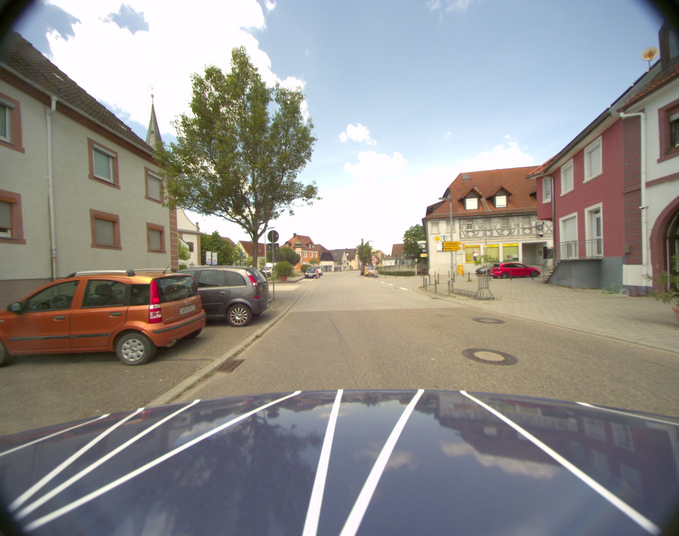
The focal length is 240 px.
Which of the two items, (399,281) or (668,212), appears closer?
(668,212)

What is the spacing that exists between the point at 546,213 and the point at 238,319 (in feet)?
67.5

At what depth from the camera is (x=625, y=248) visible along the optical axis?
9963mm

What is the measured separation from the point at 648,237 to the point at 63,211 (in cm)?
2128

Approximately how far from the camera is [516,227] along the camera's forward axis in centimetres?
2877

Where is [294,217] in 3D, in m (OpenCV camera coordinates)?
(-2.42, -2.78, 12.42)

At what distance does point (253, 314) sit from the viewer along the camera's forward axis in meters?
6.24

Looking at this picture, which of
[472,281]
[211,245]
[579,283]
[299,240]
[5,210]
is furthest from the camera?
[299,240]

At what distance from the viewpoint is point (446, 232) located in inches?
1189

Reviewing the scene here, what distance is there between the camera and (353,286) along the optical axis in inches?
762

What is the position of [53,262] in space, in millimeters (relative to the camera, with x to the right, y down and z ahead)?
(-9174, -265, 7609)

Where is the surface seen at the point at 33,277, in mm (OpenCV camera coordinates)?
(-9213, 218, 7151)

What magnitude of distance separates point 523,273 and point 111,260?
2791 cm

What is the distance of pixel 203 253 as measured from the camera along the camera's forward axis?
6646 cm

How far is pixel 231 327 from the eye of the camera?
6.14 metres

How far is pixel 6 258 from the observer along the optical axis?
21.6ft

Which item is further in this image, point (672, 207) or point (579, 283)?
point (579, 283)

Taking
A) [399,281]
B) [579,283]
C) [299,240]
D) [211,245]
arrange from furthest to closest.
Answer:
[299,240] → [211,245] → [399,281] → [579,283]

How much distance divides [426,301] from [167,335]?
33.2 ft

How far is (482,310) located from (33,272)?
14436 millimetres

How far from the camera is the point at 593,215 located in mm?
12438

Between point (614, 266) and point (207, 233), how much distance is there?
81209mm

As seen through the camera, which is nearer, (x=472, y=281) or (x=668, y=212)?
(x=668, y=212)
